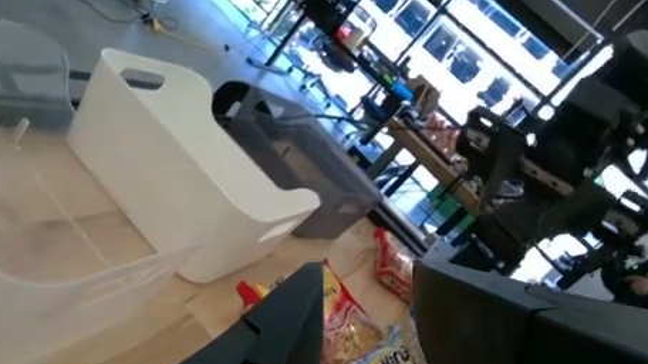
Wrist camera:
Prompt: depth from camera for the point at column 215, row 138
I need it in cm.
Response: 46.9 cm.

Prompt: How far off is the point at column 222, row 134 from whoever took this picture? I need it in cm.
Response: Estimated at 46.7 cm.

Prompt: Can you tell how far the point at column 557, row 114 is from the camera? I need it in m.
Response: Approximately 0.414 m.

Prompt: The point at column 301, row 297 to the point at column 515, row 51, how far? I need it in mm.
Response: About 4303 mm apart.

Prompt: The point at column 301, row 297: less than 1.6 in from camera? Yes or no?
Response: no

